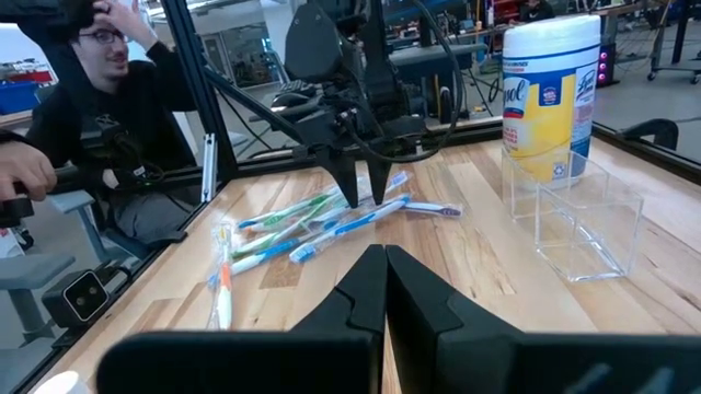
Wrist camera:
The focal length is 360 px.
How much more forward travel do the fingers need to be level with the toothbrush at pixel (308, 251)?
About 30.1 centimeters.
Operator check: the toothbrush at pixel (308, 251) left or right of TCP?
The toothbrush at pixel (308, 251)? left.
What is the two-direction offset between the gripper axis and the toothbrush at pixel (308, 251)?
Shift 6.4 centimeters left and 16.4 centimeters down.
